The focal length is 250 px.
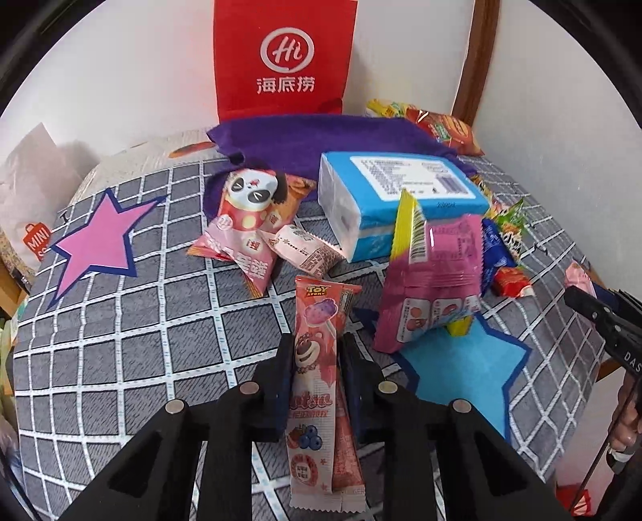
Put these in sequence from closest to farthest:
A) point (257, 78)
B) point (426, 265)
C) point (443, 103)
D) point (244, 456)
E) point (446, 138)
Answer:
point (244, 456), point (426, 265), point (257, 78), point (446, 138), point (443, 103)

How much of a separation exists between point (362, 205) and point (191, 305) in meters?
0.14

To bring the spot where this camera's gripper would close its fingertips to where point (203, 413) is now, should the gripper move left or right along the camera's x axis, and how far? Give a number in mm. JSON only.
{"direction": "left", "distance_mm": 37}

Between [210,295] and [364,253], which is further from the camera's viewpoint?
[364,253]

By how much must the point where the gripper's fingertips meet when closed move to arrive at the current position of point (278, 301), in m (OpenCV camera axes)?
(-0.027, -0.018, 0.042)

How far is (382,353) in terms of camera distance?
15.2 cm

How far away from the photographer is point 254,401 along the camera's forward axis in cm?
7.0

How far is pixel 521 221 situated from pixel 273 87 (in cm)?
40.0

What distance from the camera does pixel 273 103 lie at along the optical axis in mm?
329

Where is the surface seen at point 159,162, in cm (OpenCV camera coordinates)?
(-24.7, -18.2, 29.7)

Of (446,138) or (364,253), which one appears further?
(446,138)

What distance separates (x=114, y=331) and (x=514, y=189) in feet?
2.18

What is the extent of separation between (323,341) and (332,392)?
0.02 metres

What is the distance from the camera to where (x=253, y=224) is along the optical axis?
159 mm

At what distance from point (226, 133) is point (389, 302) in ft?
1.00

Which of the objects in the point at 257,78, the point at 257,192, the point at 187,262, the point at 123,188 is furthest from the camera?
the point at 257,78

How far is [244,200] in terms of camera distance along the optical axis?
0.507 feet

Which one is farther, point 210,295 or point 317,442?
point 210,295

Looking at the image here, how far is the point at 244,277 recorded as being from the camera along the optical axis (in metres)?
0.18

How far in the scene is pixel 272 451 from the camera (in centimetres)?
10.7

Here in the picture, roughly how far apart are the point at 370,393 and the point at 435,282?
87 mm

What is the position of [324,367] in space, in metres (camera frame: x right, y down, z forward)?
(0.003, 0.038, 0.099)

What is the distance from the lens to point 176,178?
0.26 metres

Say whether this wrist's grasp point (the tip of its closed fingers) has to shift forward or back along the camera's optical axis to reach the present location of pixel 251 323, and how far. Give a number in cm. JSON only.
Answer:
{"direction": "forward", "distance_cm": 2.9}

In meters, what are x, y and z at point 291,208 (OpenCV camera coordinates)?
(-0.019, -0.051, 0.174)

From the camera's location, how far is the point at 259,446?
4.27 inches

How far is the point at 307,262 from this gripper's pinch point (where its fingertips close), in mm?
51
